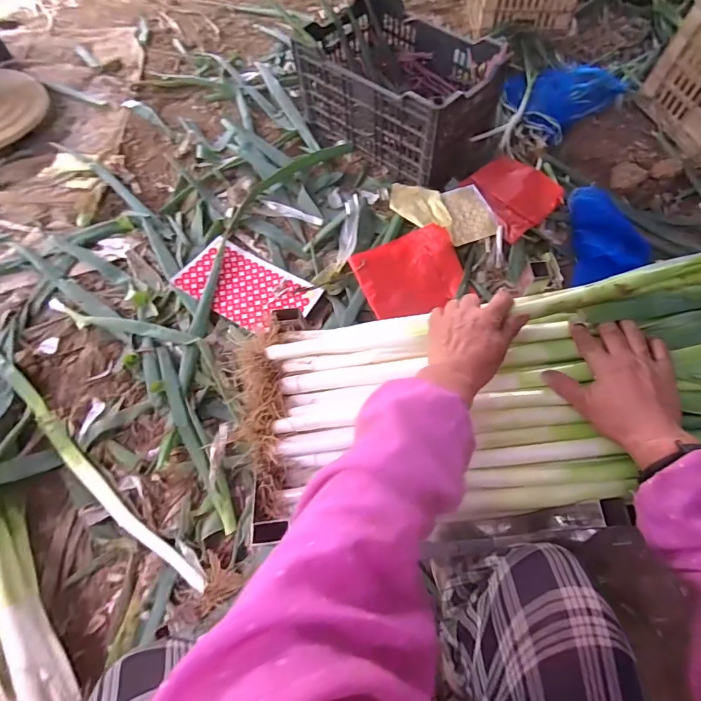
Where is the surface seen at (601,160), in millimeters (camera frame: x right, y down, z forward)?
(770, -582, 1119)

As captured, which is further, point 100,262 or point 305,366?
point 100,262

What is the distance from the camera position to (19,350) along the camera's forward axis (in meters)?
0.943

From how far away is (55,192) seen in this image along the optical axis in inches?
43.39

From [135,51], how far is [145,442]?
1251 millimetres

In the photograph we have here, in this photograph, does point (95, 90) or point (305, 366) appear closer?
point (305, 366)

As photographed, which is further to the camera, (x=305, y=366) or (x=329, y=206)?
(x=329, y=206)

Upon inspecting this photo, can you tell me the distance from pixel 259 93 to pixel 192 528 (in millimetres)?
1167

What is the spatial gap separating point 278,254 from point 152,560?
651 mm

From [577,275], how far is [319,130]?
32.20 inches

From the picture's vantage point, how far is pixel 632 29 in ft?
4.134

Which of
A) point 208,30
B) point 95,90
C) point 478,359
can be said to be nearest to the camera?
point 478,359

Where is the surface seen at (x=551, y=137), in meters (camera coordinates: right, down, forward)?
(0.584, -0.618, 1.067)

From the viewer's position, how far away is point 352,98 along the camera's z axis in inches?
38.73

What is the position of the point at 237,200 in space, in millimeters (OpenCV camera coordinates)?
(-281, -393, 1073)

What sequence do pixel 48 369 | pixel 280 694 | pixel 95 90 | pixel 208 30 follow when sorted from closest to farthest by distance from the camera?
1. pixel 280 694
2. pixel 48 369
3. pixel 95 90
4. pixel 208 30

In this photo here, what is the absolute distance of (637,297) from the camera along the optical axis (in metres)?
0.415

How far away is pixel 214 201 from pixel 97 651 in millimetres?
917

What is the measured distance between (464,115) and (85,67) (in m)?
1.212

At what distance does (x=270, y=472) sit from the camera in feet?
1.627

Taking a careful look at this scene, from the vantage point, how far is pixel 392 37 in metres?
1.087

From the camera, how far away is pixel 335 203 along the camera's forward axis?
107.0cm

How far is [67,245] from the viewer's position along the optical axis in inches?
40.50
